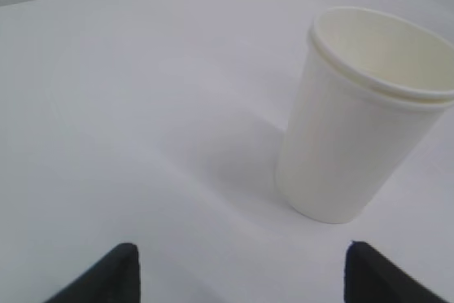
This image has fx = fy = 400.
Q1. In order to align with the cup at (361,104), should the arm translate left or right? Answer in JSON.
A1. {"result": "right"}

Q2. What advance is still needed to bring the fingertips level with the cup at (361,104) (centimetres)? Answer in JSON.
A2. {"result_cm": 4.9}

